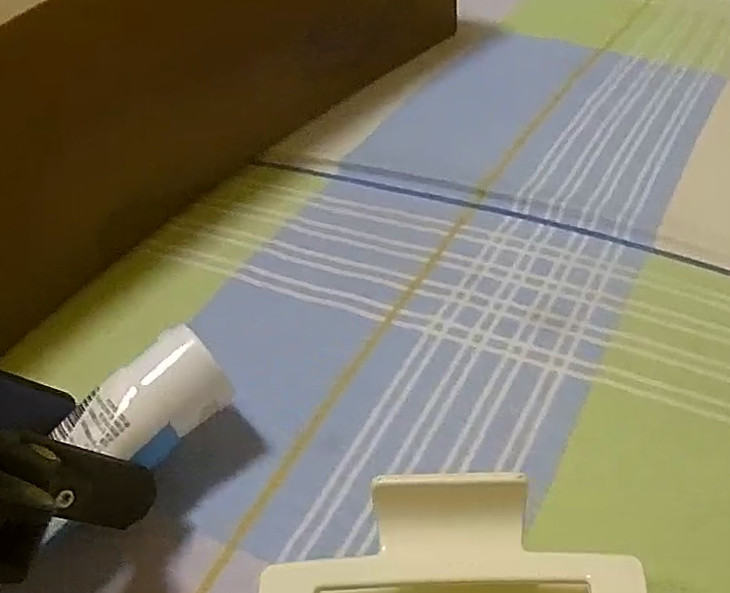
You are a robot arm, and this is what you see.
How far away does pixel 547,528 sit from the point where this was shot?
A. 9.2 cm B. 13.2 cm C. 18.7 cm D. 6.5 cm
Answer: C.
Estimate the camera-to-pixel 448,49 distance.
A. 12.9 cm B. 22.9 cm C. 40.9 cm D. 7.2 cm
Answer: C.
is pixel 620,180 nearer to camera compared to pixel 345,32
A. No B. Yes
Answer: B.
